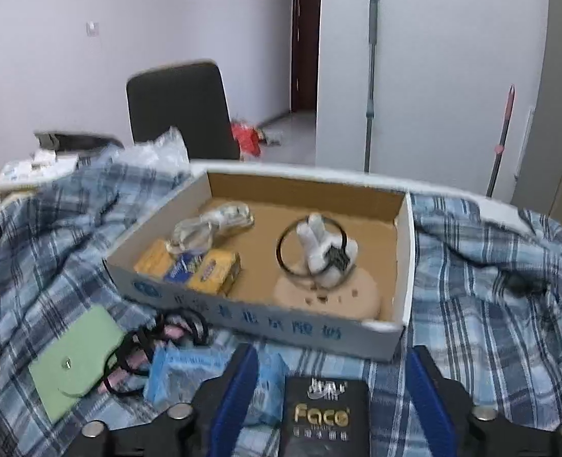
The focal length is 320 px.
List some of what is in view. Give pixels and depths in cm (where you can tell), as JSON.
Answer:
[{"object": "hair ties", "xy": [151, 337]}, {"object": "green pouch", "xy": [74, 363], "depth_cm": 19.1}, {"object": "box", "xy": [279, 322], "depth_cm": 19.6}, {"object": "tissue pack", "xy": [187, 373], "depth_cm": 15.6}, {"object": "plush toy", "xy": [325, 250], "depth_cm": 23.1}]

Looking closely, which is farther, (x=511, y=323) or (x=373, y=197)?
(x=373, y=197)

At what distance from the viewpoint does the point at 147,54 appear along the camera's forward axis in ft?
5.935

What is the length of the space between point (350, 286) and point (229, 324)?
9.5 centimetres

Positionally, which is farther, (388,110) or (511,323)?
(388,110)

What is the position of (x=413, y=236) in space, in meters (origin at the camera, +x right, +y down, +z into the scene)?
(0.108, 0.005, 0.241)

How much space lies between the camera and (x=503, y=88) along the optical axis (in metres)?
0.958

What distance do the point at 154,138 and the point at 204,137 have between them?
0.189m

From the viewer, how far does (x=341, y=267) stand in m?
0.227

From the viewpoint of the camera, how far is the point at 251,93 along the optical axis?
320.3cm

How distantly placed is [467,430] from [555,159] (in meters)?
1.093

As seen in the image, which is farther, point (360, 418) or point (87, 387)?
point (87, 387)

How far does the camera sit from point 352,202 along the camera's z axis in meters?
0.336

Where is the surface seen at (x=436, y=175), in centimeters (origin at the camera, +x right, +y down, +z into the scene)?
(68.5, -25.6, 128.0)

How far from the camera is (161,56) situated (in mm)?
1922

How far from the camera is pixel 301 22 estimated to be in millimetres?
3451

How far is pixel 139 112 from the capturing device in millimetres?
1005

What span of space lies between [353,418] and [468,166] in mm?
1365
